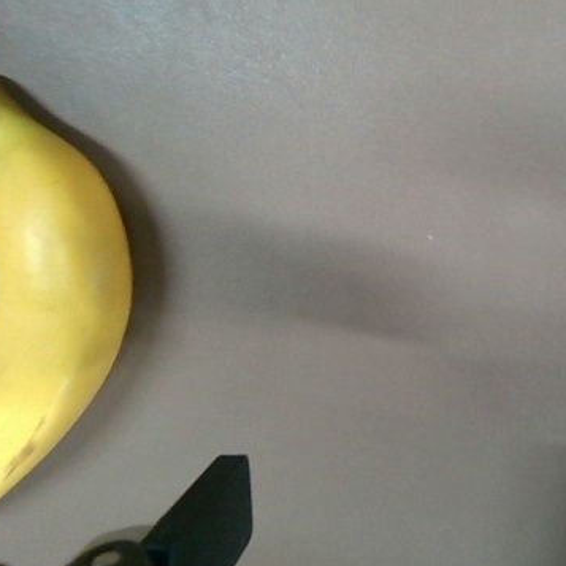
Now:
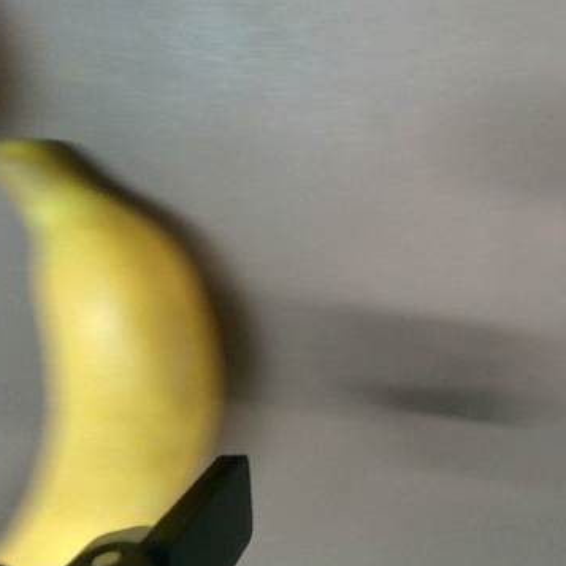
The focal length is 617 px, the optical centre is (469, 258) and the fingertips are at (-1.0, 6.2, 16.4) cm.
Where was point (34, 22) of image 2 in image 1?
out of view
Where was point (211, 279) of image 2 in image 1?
[127, 202]
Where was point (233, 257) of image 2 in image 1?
[149, 185]
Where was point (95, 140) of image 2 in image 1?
[32, 78]
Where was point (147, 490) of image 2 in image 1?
[66, 381]
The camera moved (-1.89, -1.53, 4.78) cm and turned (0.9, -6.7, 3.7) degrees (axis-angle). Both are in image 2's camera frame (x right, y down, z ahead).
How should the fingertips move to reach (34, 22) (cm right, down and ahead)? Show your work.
Match in image 1: out of view, so can't triangulate
Depth by eye: about 17.2 cm
Right of the camera: about -12.3 cm
Down from the camera: about -6.7 cm
From the fingertips = (right, down, depth) - fingertips = (-12.3, -6.7, 17.2) - (-1.0, 6.2, 16.4) = (-11.3, -12.9, 0.8) cm
Would closing now pinch that exact spot? no
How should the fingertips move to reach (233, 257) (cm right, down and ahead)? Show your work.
Match in image 1: (149, 185)
Lens distortion: small
With the camera's turn undone = (149, 185) rotated by (-0.9, 6.7, -3.7) degrees = (233, 216)
Parallax in y = 216 - 257 = -41 px
Pixels from centre = 216 - 258 = -42 px
Depth = (focal length * move down - pixels from centre * move ahead) / parallax = (617 * (-1.53) - (-42) * 4.78) / (-41) = (-944.01 - (-200.76)) / (-41) = -743.25 / (-41) = 18.1 cm
Right of the camera = (x - centre x) * depth / focal length = (233 - 469) * 18.1 / 617 = -6.9 cm
Down from the camera = (y - centre y) * depth / focal length = (257 - 258) * 18.1 / 617 = 0.0 cm
From the fingertips = (right, down, depth) - fingertips = (-6.9, 0.0, 18.1) - (-1.0, 6.2, 16.4) = (-5.9, -6.2, 1.7) cm
Would closing now pinch that exact spot? no
